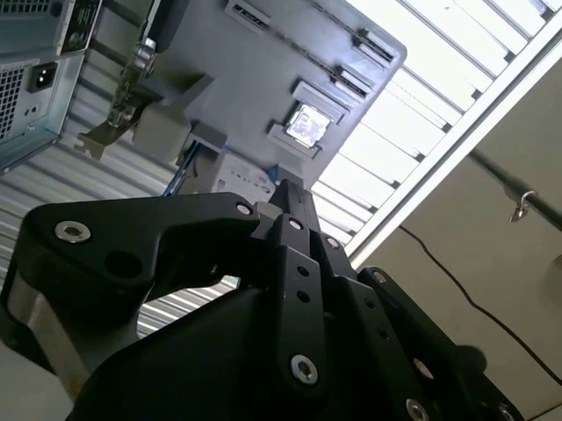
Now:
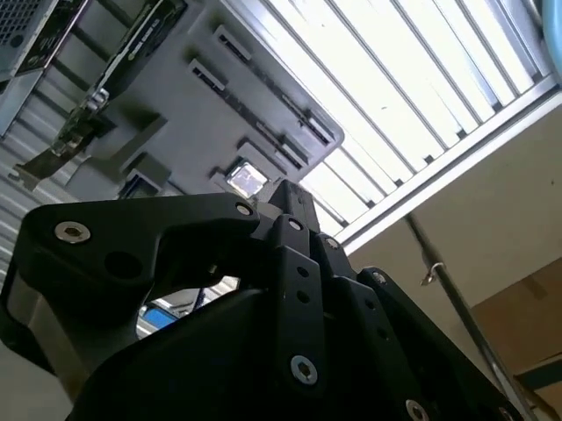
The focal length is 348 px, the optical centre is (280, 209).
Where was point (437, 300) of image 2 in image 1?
[514, 255]
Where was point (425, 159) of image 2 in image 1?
[505, 57]
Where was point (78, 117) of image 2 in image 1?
[128, 81]
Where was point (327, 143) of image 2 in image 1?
[388, 63]
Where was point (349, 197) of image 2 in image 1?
[422, 124]
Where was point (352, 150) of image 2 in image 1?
[416, 67]
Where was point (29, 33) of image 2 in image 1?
[66, 1]
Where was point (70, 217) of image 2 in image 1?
on the gripper
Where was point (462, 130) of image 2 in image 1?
[547, 9]
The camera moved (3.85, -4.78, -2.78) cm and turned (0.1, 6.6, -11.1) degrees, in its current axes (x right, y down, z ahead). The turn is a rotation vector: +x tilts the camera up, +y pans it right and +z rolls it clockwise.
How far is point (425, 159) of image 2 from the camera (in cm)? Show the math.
Same point in image 1: (505, 57)
Lens distortion: small
With the camera's turn undone = (505, 57) rotated by (-0.1, -6.6, 11.1) degrees = (475, 107)
Disparity in y = 107 - 159 = -52 px
Pixels from centre = 107 - 209 = -102 px
Depth = (focal length × move down - pixels from centre × move ahead) / disparity = (348 × (-4.78) - (-102) × (-2.78)) / (-52) = (-1663.44 - 283.56) / (-52) = -1947 / (-52) = 37.4 cm
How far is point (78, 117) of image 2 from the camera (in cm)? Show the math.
Same point in image 1: (128, 81)
Lens distortion: small
With the camera's turn undone = (128, 81) rotated by (-0.1, -6.6, 11.1) degrees = (108, 42)
Disparity in y = 42 - 117 = -75 px
Pixels from centre = 42 - 209 = -167 px
Depth = (focal length × move down - pixels from centre × move ahead) / disparity = (348 × (-4.78) - (-167) × (-2.78)) / (-75) = (-1663.44 - 464.26) / (-75) = -2127.7 / (-75) = 28.4 cm
